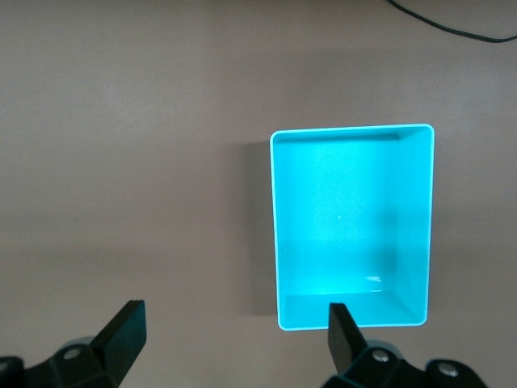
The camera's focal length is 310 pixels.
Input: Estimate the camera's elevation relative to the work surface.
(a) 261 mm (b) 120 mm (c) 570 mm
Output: (c)
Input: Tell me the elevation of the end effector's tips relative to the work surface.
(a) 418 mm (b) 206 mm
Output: (a)
